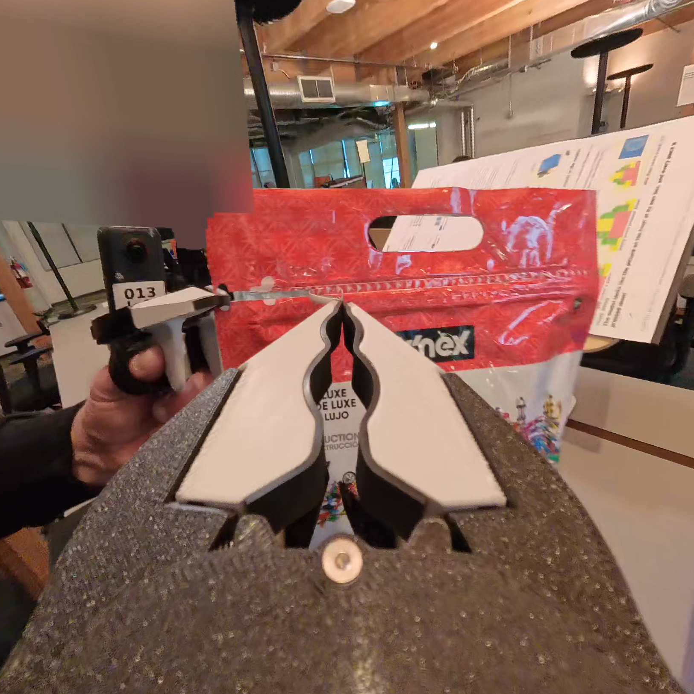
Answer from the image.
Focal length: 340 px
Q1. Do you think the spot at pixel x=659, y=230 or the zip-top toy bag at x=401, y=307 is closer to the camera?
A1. The zip-top toy bag at x=401, y=307, by the look of it.

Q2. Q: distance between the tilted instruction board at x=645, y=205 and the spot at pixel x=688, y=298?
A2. Roughly 115.4cm.

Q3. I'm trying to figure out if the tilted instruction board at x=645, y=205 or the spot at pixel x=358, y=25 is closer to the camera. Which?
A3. Should be the tilted instruction board at x=645, y=205.

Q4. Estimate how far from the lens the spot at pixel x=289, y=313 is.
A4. 19.7cm or so.

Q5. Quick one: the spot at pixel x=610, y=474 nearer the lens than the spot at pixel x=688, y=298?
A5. Yes.

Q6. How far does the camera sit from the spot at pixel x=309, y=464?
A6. 7.0cm or so.

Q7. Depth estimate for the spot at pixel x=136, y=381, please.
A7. 22.5cm or so.

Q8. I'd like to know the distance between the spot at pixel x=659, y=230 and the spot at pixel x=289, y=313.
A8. Approximately 43.4cm.

